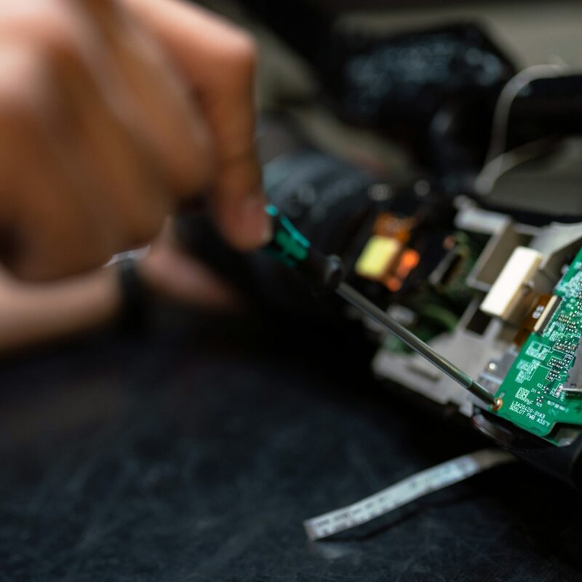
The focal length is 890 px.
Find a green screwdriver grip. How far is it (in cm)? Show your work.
Position in the image: (303, 254)
Edges: (265, 211), (336, 287)
Size in the image = √((336 - 265)² + (287 - 211)²) = 104 px
Physical size ≈ 3.4 cm
Depth = focal length · physical size / size in the image = 890 · 3.4 / 104 = 29.1 cm
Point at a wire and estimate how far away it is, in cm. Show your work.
Position in the image: (501, 129)
Edges: (485, 194), (537, 65)
Size in the image = √((537 - 485)² + (194 - 65)²) = 139 px
Physical size ≈ 5.9 cm
Depth = focal length · physical size / size in the image = 890 · 5.9 / 139 = 37.8 cm
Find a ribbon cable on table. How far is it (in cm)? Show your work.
Position in the image: (405, 492)
Edges: (306, 532), (505, 452)
Size in the image = √((505 - 306)² + (532 - 452)²) = 214 px
Physical size ≈ 6.8 cm
Depth = focal length · physical size / size in the image = 890 · 6.8 / 214 = 28.3 cm
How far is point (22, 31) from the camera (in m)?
0.244
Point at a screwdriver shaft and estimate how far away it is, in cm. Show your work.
Position in the image: (413, 341)
Edges: (339, 286), (495, 404)
Size in the image = √((495 - 339)² + (404 - 286)²) = 196 px
Physical size ≈ 5.9 cm
Depth = focal length · physical size / size in the image = 890 · 5.9 / 196 = 26.8 cm
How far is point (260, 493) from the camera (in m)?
0.301
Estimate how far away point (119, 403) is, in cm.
36.9
